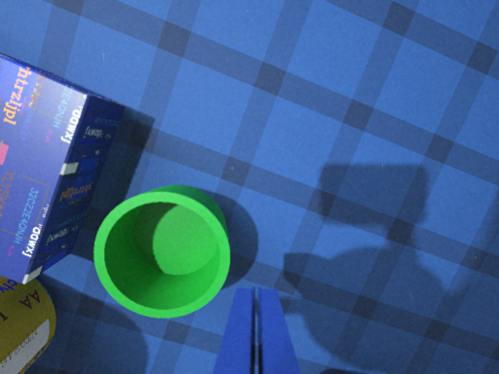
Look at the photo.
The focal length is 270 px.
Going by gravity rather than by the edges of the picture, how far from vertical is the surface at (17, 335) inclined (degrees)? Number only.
0

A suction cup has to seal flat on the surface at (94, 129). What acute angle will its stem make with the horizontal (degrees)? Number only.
0

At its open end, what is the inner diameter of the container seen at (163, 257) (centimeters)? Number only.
5.1

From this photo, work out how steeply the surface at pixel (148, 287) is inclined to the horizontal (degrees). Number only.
86

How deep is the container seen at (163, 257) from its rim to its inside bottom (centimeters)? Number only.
2.9

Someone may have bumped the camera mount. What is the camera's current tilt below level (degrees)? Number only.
80

